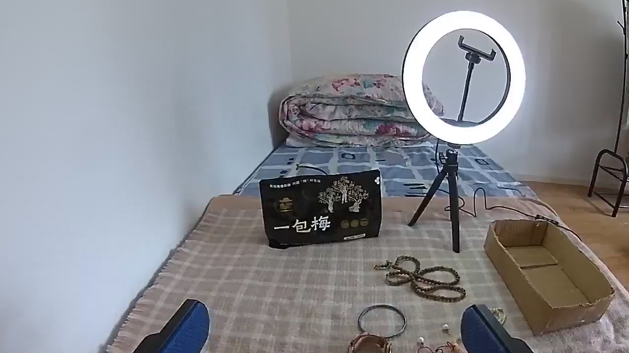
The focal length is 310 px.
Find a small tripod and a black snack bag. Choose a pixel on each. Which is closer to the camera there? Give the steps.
Small tripod: pixel (474, 56), depth ~ 44.1 cm
Black snack bag: pixel (305, 210), depth ~ 59.1 cm
Compare the depths: 44.1 < 59.1
Closer: small tripod
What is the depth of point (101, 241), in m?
0.38
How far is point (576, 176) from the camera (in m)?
1.79
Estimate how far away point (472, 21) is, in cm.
40.1
